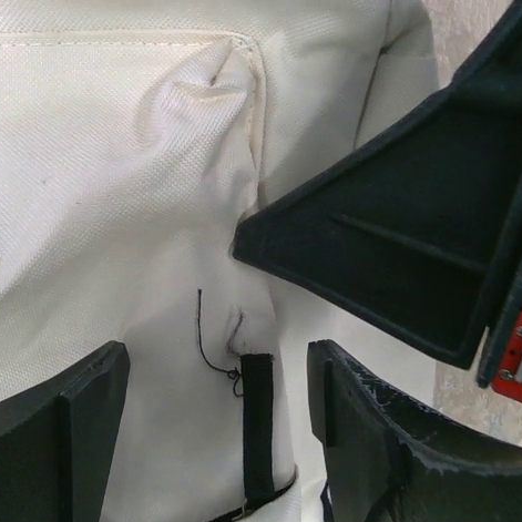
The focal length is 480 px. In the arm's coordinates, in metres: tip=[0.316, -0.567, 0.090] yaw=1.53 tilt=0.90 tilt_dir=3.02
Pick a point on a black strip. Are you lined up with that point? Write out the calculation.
Black strip: at (256, 362)
Spot straight below the gripper: (220, 345)
Offset right in the image ~ 0.013 m
Offset up in the image ~ -0.006 m
Image right, in the arm's axes = (cos(yaw), sin(yaw)) = (cos(1.53), sin(1.53)) = (0.041, 0.999)
Image up, in the arm's axes = (-sin(yaw), cos(yaw)) = (-0.999, 0.041)
Move = offset right * image right + offset up * image up = 0.013 * (0.041, 0.999) + (-0.006) * (-0.999, 0.041) = (0.007, 0.013) m
Target = tip + move = (0.316, -0.567) + (0.007, 0.013) = (0.323, -0.554) m
Length of the move = sqrt(0.007**2 + 0.013**2) = 0.015 m
Lined up (within 0.02 m)? 0.015 < 0.02, so yes
